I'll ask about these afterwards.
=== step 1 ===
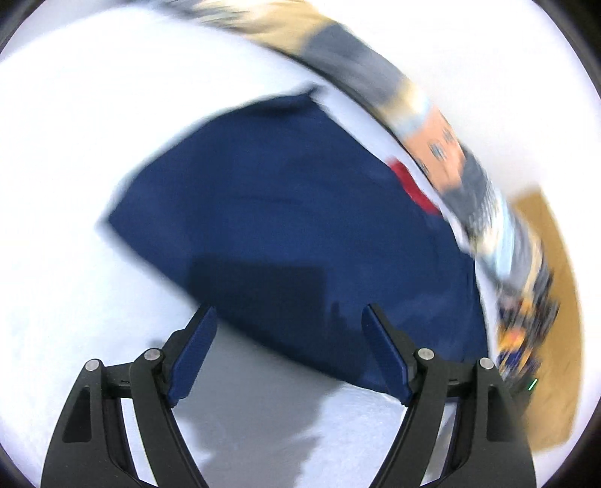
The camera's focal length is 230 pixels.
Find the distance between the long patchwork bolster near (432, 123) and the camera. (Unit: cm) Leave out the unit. 40.0
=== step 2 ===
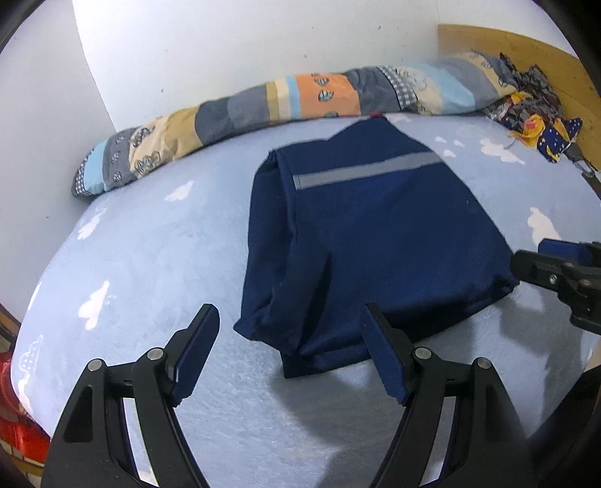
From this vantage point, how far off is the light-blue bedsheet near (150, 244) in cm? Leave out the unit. 33.2
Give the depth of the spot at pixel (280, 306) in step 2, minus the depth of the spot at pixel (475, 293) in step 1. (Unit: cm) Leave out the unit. -21.2
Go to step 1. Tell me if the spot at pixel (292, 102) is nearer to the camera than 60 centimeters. Yes.
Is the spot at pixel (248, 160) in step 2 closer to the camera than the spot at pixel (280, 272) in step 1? No.
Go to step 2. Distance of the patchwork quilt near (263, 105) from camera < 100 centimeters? Yes.
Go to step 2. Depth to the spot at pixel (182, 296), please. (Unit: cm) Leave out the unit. 23.7
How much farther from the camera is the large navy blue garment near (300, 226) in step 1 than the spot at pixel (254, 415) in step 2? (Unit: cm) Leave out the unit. 6.1
